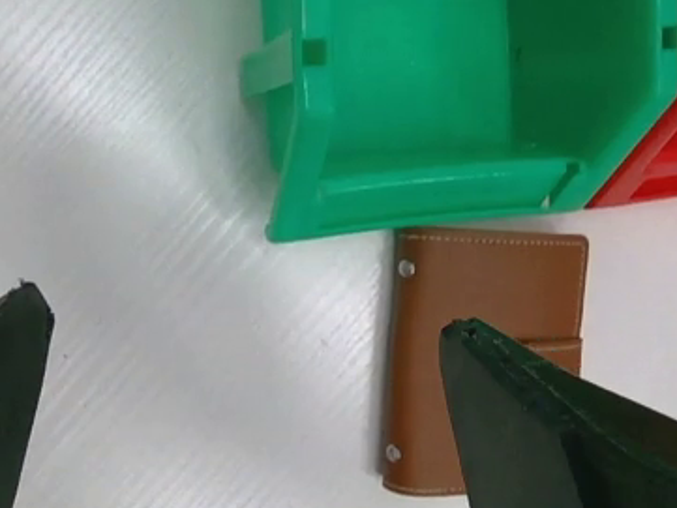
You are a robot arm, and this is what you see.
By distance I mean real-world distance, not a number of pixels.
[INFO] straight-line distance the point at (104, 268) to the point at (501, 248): 15.0 centimetres.
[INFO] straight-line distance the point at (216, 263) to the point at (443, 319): 8.9 centimetres.
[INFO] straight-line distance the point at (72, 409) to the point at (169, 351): 4.0 centimetres.
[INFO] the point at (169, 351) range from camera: 26.7 centimetres.
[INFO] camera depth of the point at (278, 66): 21.6 centimetres.
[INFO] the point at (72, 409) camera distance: 25.8 centimetres.
